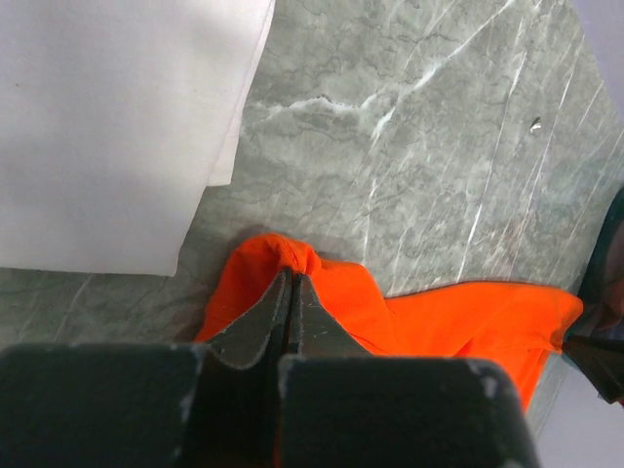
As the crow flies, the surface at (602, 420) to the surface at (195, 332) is 902 mm.
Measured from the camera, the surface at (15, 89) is 84 mm away.
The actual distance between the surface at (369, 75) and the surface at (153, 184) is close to 115 mm.
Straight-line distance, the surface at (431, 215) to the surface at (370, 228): 59 mm.
